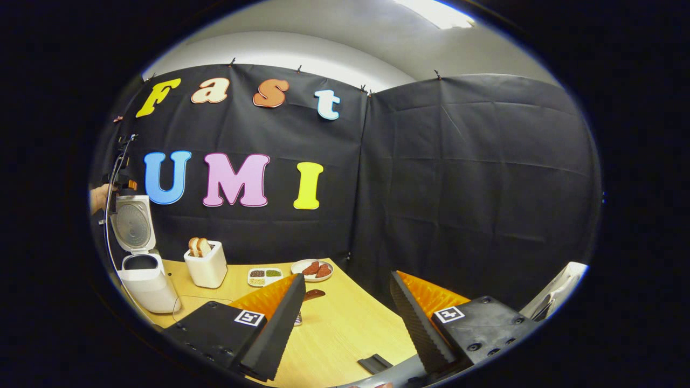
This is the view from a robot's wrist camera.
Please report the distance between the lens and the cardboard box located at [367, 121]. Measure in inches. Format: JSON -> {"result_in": null}
